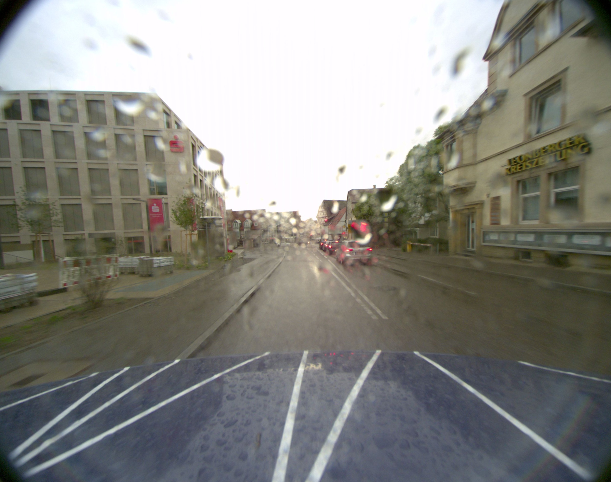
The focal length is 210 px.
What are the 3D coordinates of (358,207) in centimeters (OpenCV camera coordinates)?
(912, -637, 3810)

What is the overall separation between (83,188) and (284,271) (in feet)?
85.5

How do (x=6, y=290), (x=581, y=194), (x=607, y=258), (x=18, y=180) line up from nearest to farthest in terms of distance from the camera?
(x=6, y=290) → (x=607, y=258) → (x=581, y=194) → (x=18, y=180)

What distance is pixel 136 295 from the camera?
6.91m

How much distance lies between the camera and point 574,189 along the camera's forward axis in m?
7.51

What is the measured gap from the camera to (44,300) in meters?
6.42

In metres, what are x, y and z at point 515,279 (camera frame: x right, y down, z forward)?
(7.15, 1.25, 7.33)

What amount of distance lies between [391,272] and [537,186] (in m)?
6.89

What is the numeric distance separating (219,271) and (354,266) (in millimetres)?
7645

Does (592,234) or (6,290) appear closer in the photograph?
(6,290)

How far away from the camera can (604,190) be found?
6629 millimetres

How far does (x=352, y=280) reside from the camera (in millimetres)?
8493

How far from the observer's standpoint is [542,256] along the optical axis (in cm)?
848

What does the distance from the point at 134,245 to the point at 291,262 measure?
20.0 meters

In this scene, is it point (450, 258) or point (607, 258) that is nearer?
point (607, 258)

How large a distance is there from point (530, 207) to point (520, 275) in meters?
3.69

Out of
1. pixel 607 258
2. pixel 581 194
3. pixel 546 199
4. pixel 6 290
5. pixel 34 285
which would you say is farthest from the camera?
pixel 546 199

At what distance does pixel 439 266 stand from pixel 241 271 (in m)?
10.7

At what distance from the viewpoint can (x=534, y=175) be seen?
342 inches

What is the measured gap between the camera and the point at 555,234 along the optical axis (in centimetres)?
791

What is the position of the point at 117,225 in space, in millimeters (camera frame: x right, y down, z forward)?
(-20868, -1948, 23694)

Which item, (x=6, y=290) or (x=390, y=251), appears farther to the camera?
(x=390, y=251)

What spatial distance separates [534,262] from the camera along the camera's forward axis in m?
8.86
